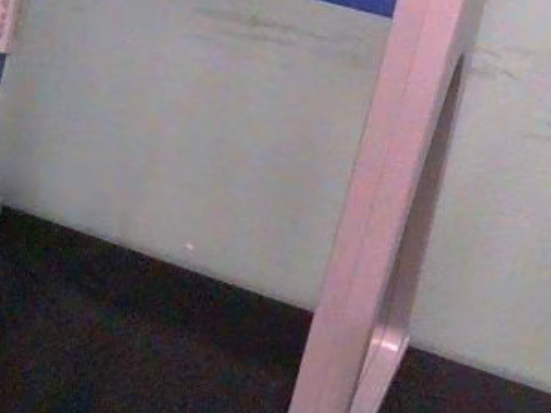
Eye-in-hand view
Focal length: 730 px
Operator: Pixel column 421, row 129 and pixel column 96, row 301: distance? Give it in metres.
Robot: 0.253 metres.
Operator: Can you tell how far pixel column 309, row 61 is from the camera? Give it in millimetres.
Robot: 396 millimetres.
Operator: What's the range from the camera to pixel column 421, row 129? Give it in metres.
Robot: 0.238 metres.
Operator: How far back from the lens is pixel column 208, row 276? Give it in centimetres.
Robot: 46.2 centimetres.
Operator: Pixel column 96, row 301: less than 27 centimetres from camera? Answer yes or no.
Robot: No.
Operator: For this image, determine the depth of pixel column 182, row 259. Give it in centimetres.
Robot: 47.6 centimetres.
